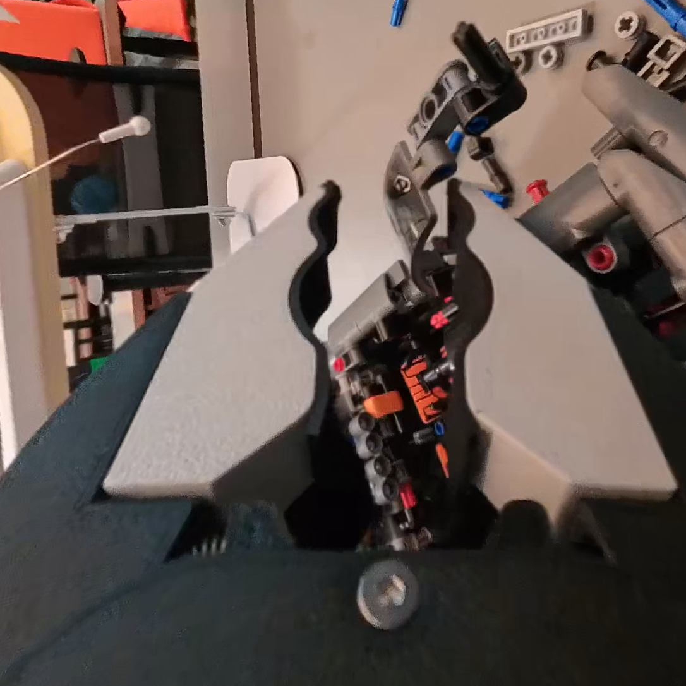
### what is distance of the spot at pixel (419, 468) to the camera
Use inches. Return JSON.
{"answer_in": 7.7}

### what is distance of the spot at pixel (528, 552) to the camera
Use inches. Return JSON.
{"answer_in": 2.2}

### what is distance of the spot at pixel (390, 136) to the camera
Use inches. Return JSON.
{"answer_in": 9.6}

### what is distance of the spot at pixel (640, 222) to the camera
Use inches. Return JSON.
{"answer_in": 3.8}

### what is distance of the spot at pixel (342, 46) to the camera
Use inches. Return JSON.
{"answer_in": 10.5}

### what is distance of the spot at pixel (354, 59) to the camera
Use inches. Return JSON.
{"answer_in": 10.2}

